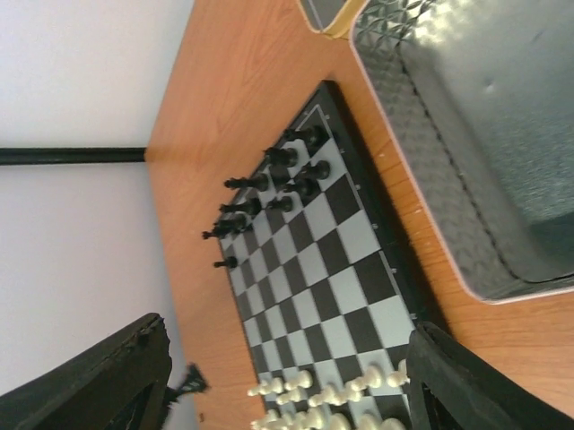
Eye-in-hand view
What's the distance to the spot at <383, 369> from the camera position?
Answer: Approx. 25.3 centimetres
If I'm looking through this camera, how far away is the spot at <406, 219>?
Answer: Approx. 24.3 centimetres
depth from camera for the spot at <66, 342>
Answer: Approx. 69.6 centimetres
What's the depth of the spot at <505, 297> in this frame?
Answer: Approx. 15.1 centimetres
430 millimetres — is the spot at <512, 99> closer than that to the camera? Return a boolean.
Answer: True
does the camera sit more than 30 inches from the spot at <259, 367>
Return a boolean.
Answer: False
